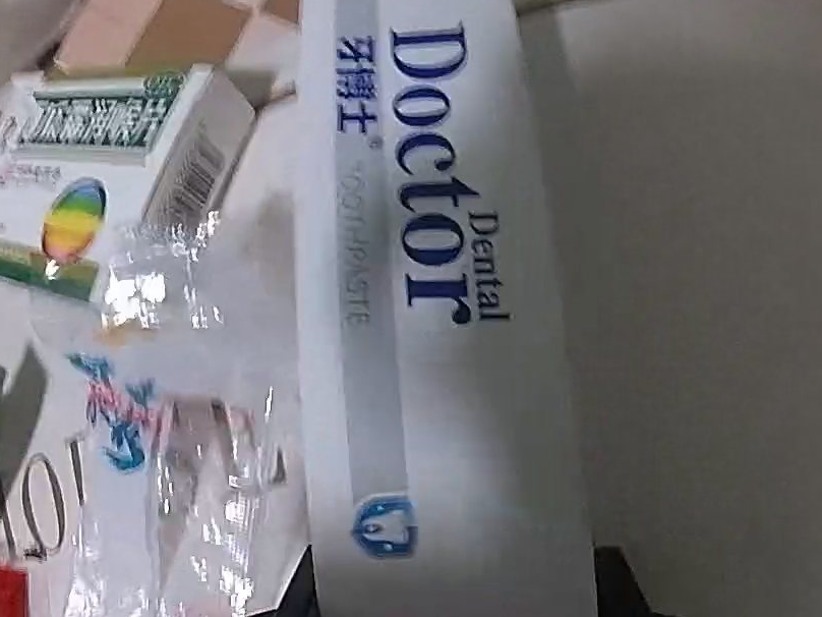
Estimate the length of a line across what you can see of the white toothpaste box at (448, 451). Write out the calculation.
Physical size ≈ 4.2 cm
Opposite edges: (306, 469), (575, 436)
Apparent size = √((575 - 306)² + (469 - 436)²) = 271 px
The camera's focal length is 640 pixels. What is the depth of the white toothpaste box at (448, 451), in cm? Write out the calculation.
Distance from the camera = focal length × physical size / apparent size = 640 × 4.2 / 271 = 9.9 cm
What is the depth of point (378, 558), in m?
0.095
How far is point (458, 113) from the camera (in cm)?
10.8
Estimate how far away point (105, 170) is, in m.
0.139
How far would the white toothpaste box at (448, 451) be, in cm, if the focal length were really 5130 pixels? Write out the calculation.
Distance from the camera = focal length × physical size / apparent size = 5130 × 4.2 / 271 = 79.5 cm
